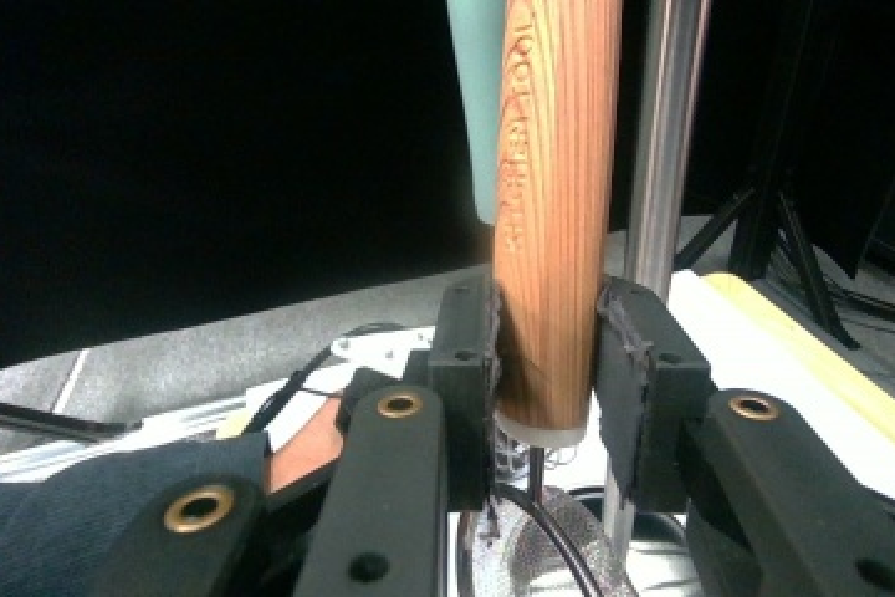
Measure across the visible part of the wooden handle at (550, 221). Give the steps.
Real size ≈ 2.0 cm
Endpoints: (497, 219), (606, 225)
Size in the image = √((606 - 497)² + (225 - 219)²) = 109 px
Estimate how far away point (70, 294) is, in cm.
119.7
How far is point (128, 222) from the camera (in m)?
1.144
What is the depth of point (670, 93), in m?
0.160
